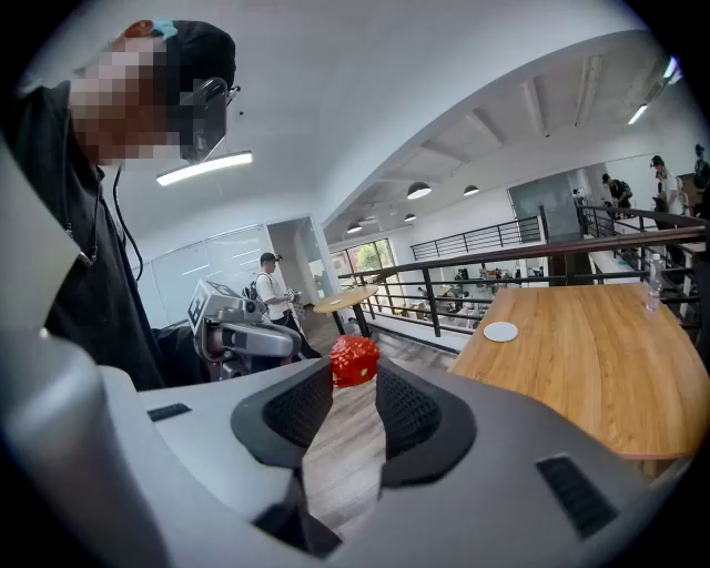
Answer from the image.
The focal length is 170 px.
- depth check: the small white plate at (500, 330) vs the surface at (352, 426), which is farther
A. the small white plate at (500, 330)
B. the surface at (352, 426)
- B
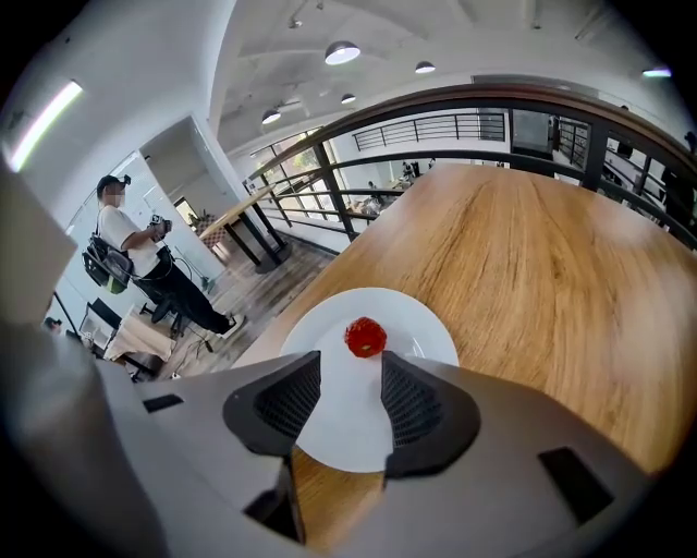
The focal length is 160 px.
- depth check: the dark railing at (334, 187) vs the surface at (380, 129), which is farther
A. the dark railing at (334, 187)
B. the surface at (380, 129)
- B
